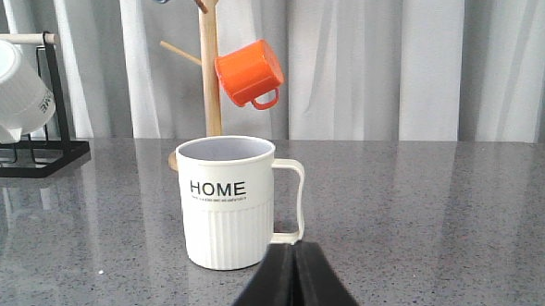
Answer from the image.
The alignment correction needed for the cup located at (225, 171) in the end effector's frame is 5.5 cm left and 5.5 cm down.
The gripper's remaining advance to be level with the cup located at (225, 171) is 22.5 cm.
